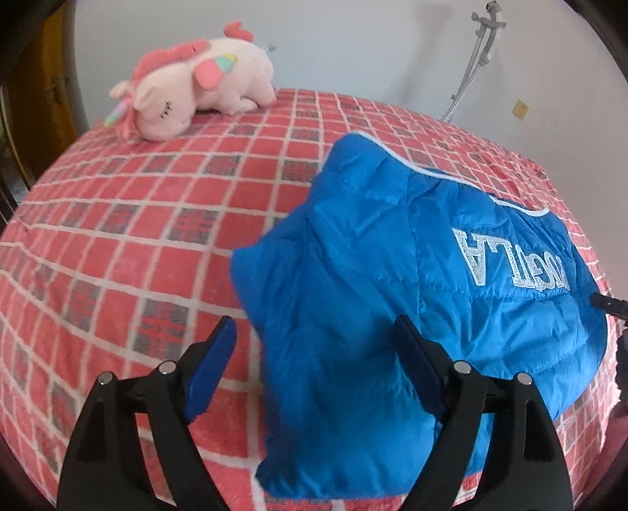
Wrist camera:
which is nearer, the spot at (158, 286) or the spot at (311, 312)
the spot at (311, 312)

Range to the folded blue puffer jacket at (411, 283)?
13.3 cm

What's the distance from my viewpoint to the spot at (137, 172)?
23.6 cm

